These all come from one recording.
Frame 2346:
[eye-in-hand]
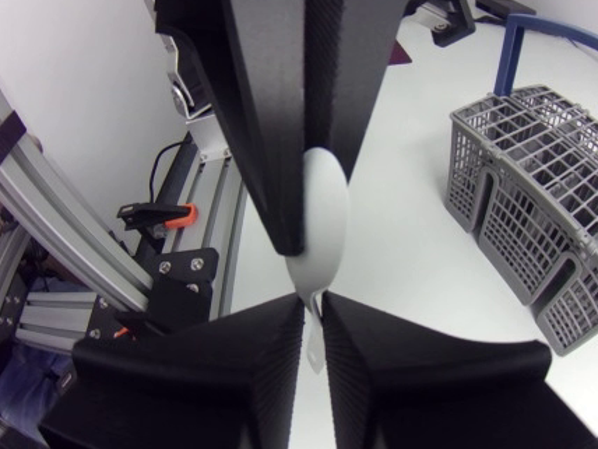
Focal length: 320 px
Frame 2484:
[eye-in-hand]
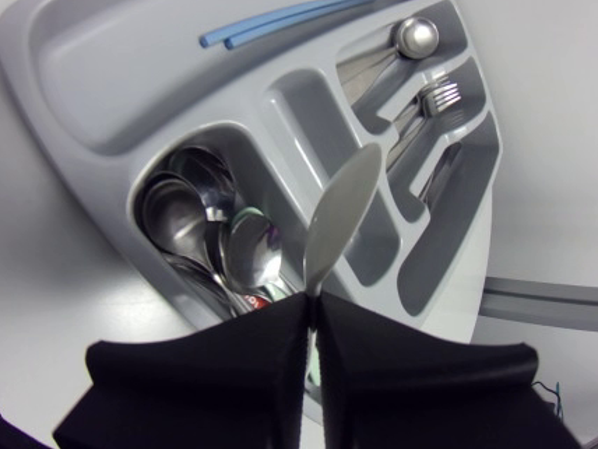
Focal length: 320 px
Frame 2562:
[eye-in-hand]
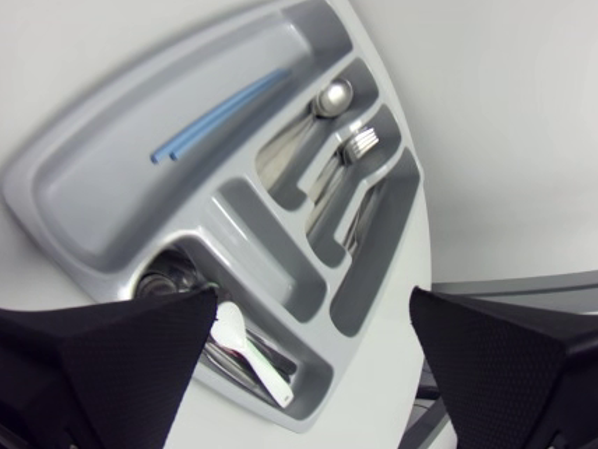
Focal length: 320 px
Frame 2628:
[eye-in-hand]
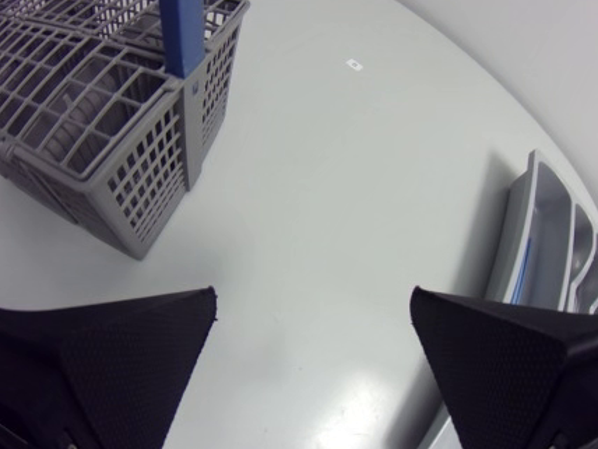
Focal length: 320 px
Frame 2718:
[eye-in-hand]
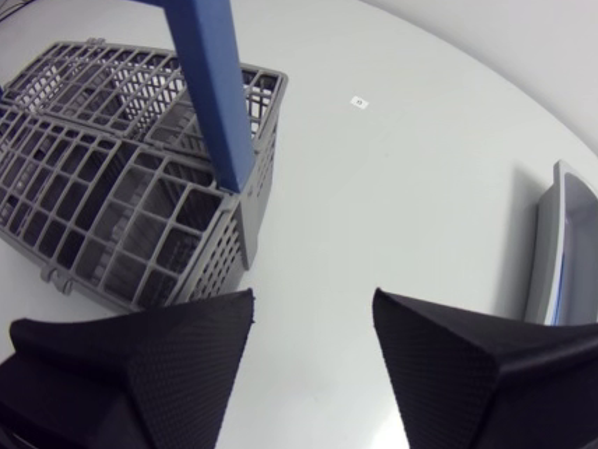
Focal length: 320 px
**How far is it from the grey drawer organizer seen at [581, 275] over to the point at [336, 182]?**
about 29.5 centimeters

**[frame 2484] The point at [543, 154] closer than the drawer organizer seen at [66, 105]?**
nope

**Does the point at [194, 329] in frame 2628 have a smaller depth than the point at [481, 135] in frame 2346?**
yep

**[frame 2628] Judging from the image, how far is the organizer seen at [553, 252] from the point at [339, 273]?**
about 25.9 centimeters

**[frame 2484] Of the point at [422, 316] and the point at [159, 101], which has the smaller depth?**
the point at [159, 101]

